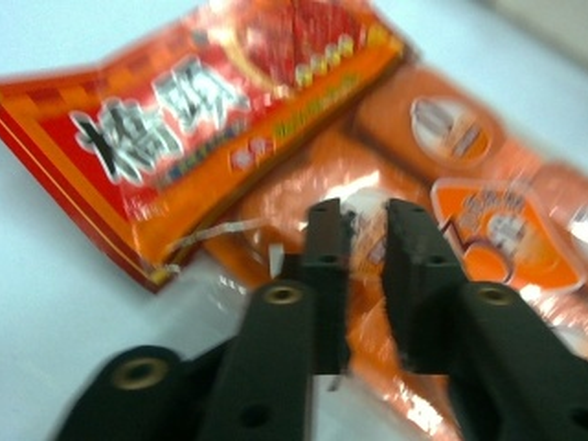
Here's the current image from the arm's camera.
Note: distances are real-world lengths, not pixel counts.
> Kindly provide the distance between pixel column 67, row 135 and pixel column 94, row 98. No need to be exact.
about 2 cm
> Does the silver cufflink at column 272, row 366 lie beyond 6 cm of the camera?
No silver cufflink in view, so I can't say.
> At what distance from the camera does the orange pack at column 489, row 248 appear? No need to be exact.
about 13 cm
